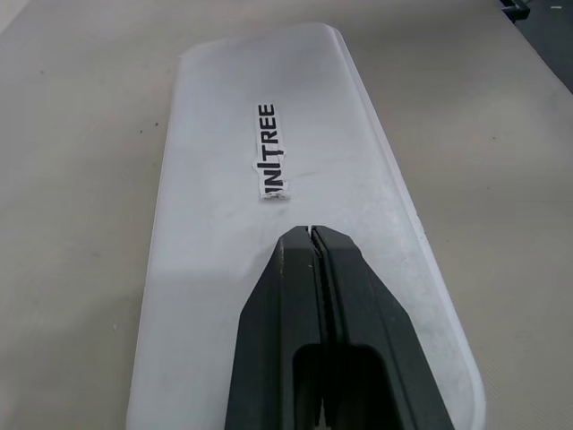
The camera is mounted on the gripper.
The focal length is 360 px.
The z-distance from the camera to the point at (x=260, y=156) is 12 centimetres.
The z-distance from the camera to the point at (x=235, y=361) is 6 centimetres.
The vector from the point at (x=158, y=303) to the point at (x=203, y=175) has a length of 4 centimetres.
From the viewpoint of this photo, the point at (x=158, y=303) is 10 centimetres away.
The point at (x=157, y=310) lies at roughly 10 centimetres from the camera.
